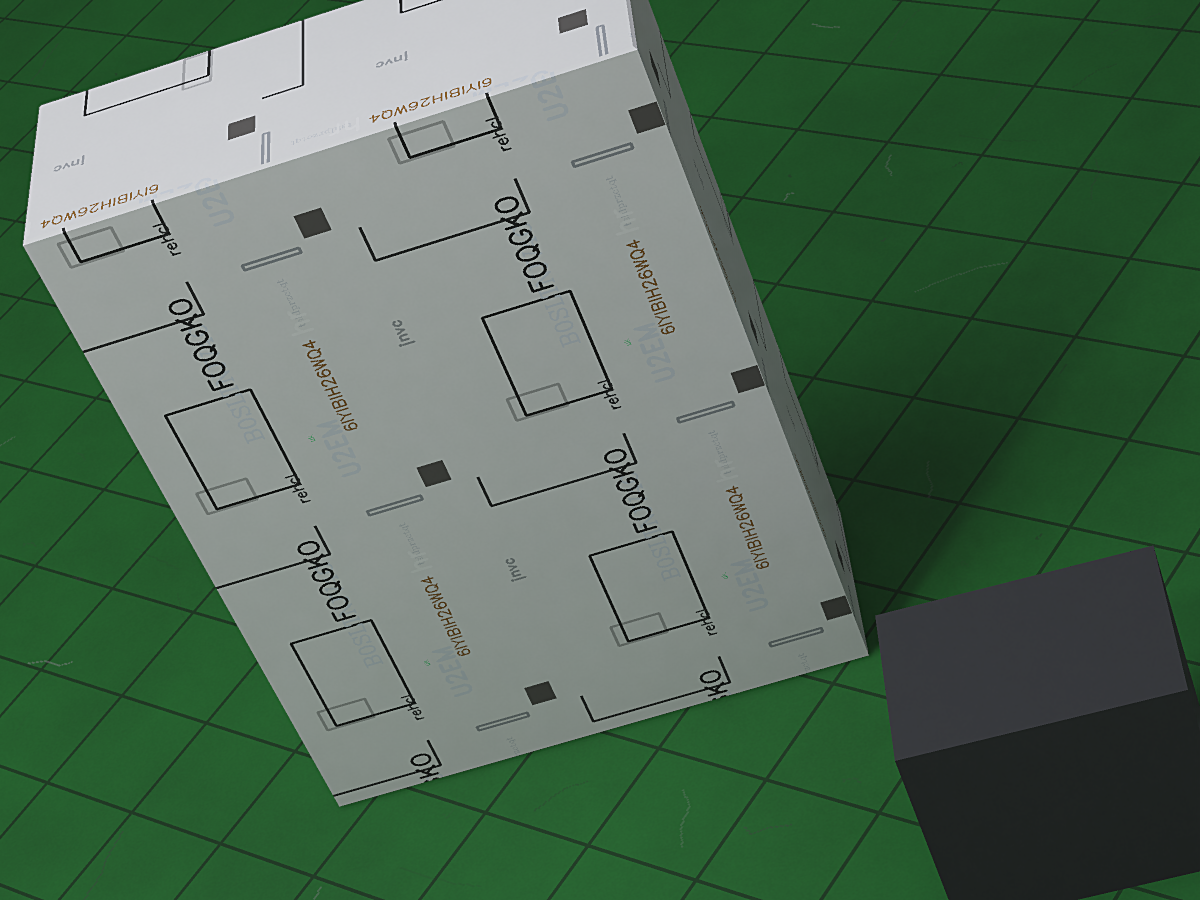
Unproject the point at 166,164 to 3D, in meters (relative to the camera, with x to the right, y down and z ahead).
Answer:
(-0.104, -0.069, 0.749)

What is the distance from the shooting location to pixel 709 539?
820 millimetres

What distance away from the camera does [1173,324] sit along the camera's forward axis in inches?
35.90

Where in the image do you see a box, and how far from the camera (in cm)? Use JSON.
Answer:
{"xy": [449, 375], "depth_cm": 77.9}

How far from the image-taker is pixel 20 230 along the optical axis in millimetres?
1154

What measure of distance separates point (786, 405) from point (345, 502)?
12.1cm

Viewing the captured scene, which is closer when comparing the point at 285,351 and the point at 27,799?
the point at 285,351

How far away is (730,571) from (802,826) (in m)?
0.070

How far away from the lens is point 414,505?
2.642ft

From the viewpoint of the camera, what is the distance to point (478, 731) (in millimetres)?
859

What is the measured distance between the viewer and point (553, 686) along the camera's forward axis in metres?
0.850

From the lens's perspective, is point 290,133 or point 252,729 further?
point 252,729

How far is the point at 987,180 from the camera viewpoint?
38.99 inches

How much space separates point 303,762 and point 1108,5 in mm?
377

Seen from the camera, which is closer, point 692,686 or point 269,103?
point 269,103

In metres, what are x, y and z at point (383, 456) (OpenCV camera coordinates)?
(-0.055, 0.002, 0.794)

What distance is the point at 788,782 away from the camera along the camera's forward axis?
32.57 inches

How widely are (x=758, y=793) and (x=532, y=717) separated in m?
0.070
